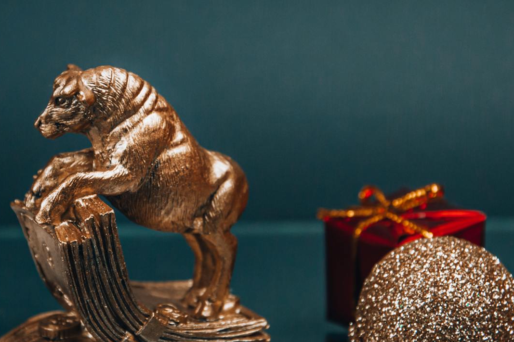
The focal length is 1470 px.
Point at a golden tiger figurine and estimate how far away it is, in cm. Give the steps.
Position in the image: (143, 172)
Opposite edges: (55, 85), (232, 259)
Span in the image = sqrt((232 - 55)**2 + (259 - 85)**2) = 248 px
Real span ~ 4.7 cm
Distance = focal length * real span / span in the image = 1470 * 4.7 / 248 = 27.9 cm
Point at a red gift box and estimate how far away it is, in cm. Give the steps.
Position in the image: (384, 235)
Opposite edges: (326, 269), (480, 211)
Span in the image = sqrt((480 - 326)**2 + (269 - 211)**2) = 165 px
Real span ~ 3.7 cm
Distance = focal length * real span / span in the image = 1470 * 3.7 / 165 = 33.0 cm
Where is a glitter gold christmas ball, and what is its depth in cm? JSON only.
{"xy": [442, 318], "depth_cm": 27.1}
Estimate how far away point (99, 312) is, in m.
0.279
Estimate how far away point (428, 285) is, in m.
0.272
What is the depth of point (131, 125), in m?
0.275
